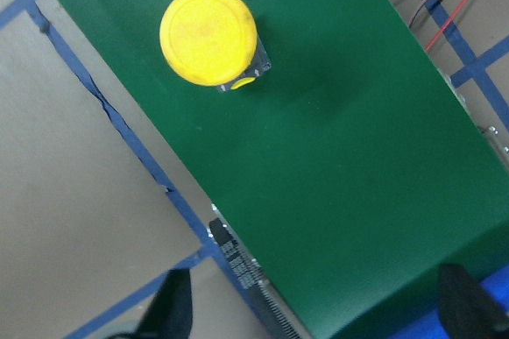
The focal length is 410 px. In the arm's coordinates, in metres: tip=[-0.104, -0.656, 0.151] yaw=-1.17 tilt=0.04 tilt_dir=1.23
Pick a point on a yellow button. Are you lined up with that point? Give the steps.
Yellow button: pixel (207, 28)
Going straight down, the gripper lands at: (306, 215)
Gap right in the picture ≈ -0.039 m
Gap up in the picture ≈ 0.098 m
Picture right, in the arm's axes = (cos(yaw), sin(yaw)) = (cos(-1.17), sin(-1.17)) = (0.390, -0.921)
Picture up, in the arm's axes = (-sin(yaw), cos(yaw)) = (0.921, 0.390)
Move = gap right · picture right + gap up · picture up = -0.039 · (0.390, -0.921) + 0.098 · (0.921, 0.390) = (0.075, 0.074) m
Target = tip + move = (-0.104, -0.656) + (0.075, 0.074) = (-0.029, -0.582) m
Distance to move = √(0.075² + 0.074²) = 0.105 m
Lined up (within 0.02 m)? 0.105 ≥ 0.02, so no
